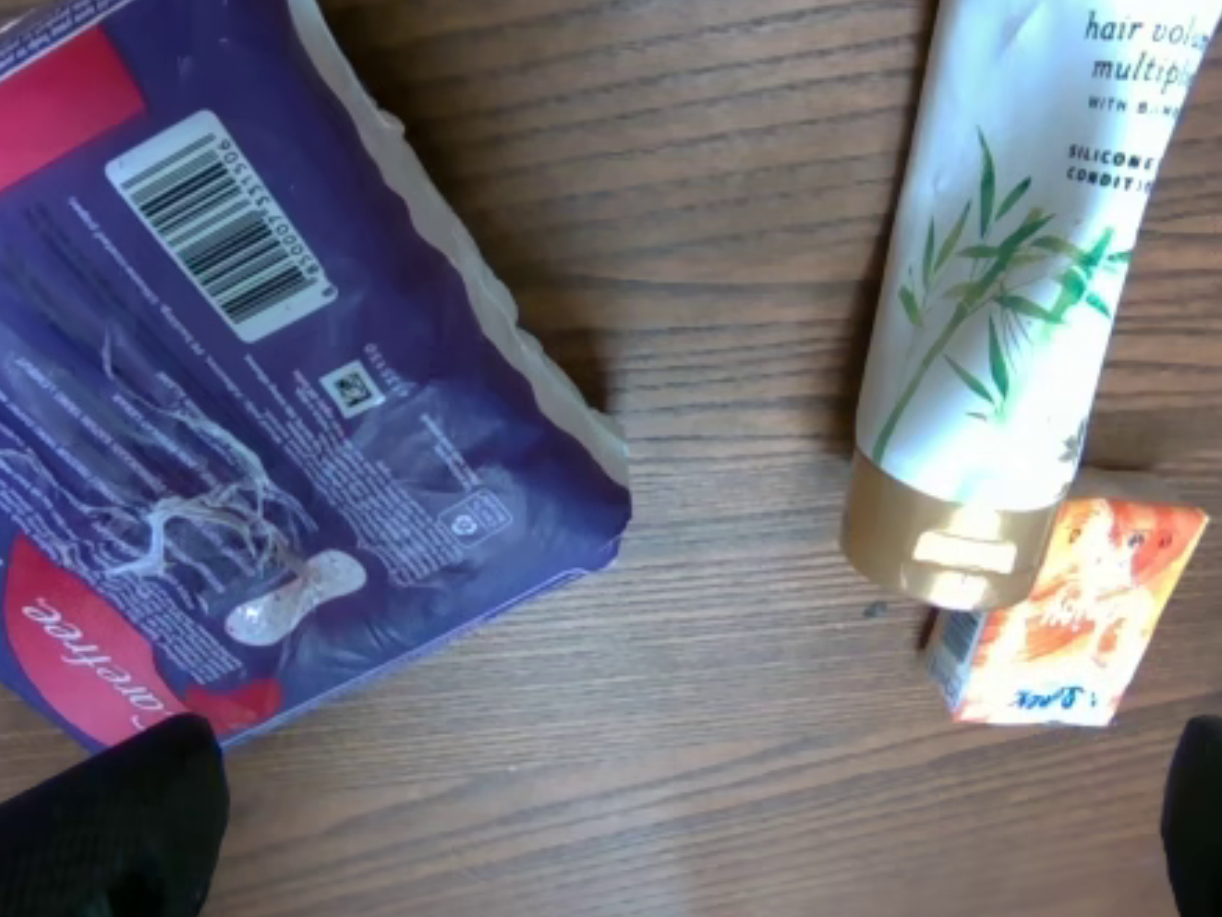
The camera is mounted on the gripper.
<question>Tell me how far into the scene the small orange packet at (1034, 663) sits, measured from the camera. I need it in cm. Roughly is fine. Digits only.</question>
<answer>25</answer>
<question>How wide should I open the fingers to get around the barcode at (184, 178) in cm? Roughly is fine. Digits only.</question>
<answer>2</answer>
